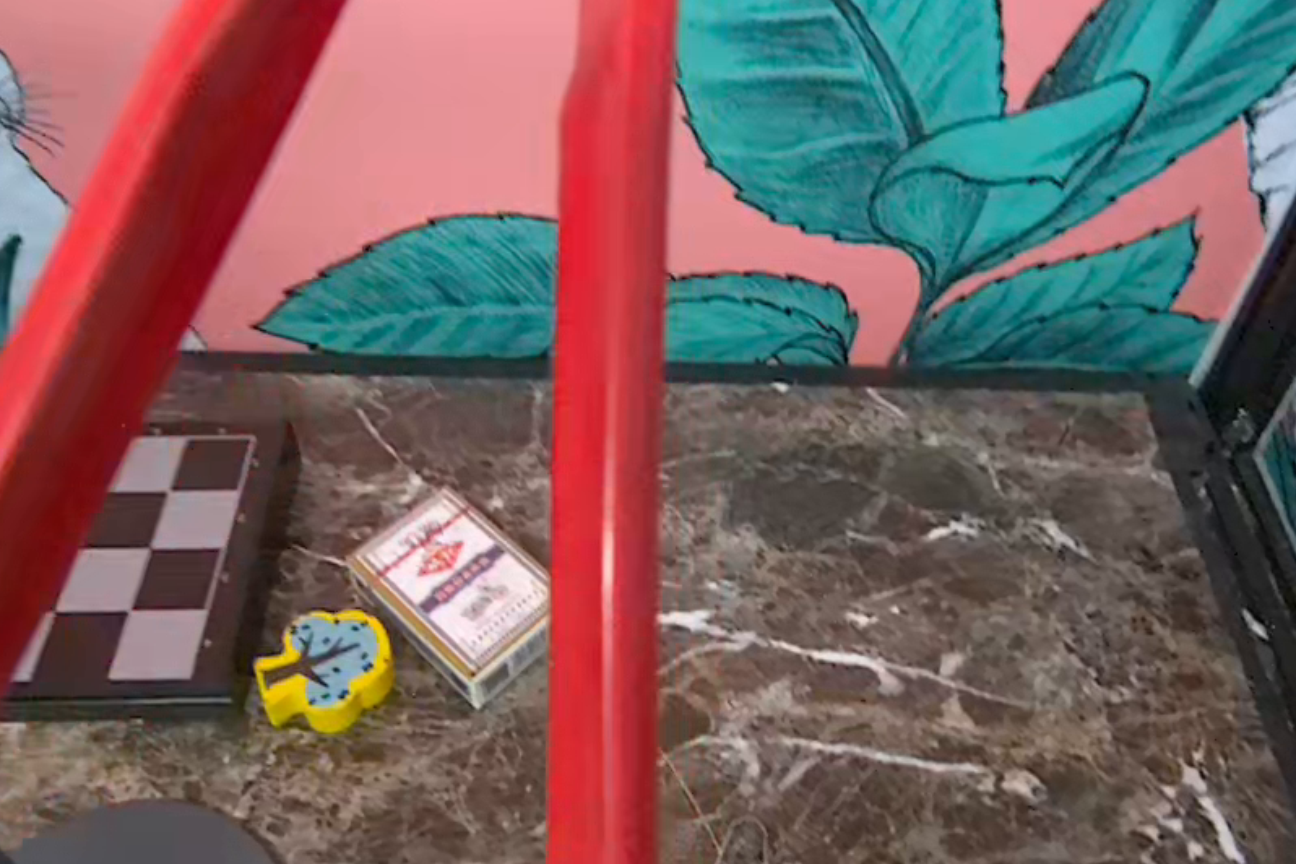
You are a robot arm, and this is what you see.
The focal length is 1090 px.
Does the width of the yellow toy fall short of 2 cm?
Nope
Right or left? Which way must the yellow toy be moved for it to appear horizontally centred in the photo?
Right
